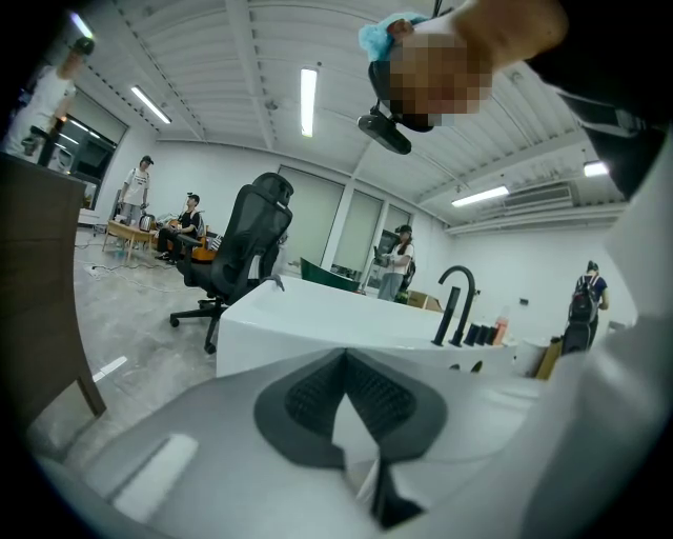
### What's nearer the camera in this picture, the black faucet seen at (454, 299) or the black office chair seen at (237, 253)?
From the camera's viewpoint, the closer of the black faucet seen at (454, 299) and the black office chair seen at (237, 253) is the black faucet.

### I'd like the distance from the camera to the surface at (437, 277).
Along the camera's viewing axis, the surface at (437, 277) is 380.8 cm out.

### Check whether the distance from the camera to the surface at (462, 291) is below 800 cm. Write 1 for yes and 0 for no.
1

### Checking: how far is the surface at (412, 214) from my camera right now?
The depth of the surface at (412, 214) is 361.6 cm.

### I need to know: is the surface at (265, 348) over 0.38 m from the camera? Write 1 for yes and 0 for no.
0

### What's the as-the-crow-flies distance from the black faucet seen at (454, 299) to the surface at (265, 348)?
The distance separating the black faucet seen at (454, 299) and the surface at (265, 348) is roughly 50.5 cm.

